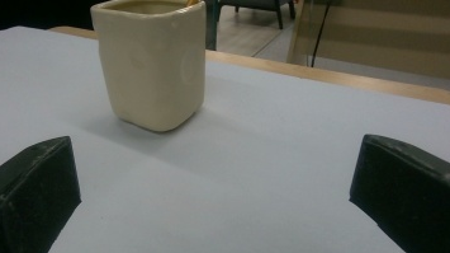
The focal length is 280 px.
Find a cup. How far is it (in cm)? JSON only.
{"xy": [151, 32], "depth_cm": 20.9}
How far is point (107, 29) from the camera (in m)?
0.227
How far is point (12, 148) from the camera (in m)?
0.260
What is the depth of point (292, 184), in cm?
21.7
